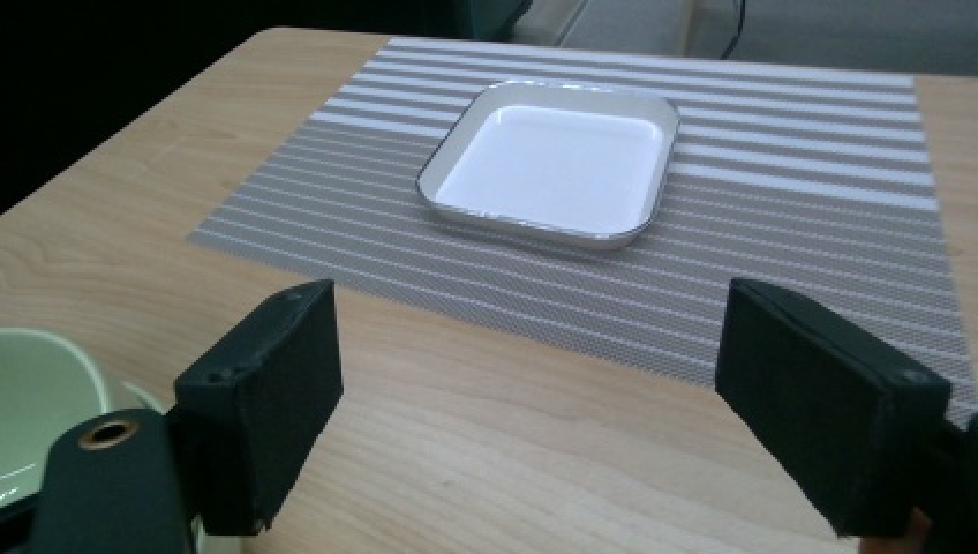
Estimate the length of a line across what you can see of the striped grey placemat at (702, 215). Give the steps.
True size ≈ 44.2 cm
Endpoints: (276, 154), (945, 251)
Apparent size = √((945 − 276)² + (251 − 154)²) = 676 px
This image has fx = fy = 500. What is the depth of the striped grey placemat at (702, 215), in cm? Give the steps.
Depth = focal length × true size / apparent size = 500 × 44.2 / 676 = 32.7 cm
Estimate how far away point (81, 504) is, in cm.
5.0
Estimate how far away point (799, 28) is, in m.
1.67
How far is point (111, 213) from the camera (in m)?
0.38
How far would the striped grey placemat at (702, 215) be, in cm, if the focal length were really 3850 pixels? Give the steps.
Depth = focal length × true size / apparent size = 3850 × 44.2 / 676 = 251.7 cm
